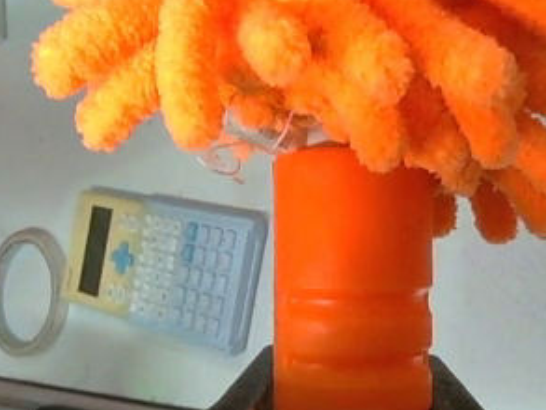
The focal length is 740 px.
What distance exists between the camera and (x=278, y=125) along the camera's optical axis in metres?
0.10

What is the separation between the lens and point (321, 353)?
10.3 cm

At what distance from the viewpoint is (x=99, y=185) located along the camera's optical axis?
539 mm

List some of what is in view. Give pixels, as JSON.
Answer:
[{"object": "tape ring", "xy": [25, 289]}]

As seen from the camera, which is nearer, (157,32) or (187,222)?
(157,32)

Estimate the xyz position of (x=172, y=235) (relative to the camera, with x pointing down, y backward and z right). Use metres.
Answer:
(0.020, -0.465, -0.061)

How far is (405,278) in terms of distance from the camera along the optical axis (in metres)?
0.10

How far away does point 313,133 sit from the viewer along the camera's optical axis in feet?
0.34

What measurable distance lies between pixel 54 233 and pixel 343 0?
0.50 meters

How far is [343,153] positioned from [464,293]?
0.27 metres

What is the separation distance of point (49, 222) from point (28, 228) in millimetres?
24

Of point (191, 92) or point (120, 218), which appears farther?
point (120, 218)

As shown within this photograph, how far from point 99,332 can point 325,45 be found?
0.46m

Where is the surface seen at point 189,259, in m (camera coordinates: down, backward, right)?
(0.034, -0.453, -0.050)

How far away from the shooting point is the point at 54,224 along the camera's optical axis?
567mm

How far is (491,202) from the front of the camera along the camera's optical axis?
0.12 meters

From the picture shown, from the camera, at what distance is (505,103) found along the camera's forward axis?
9.1 centimetres

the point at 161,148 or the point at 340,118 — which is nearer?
the point at 340,118
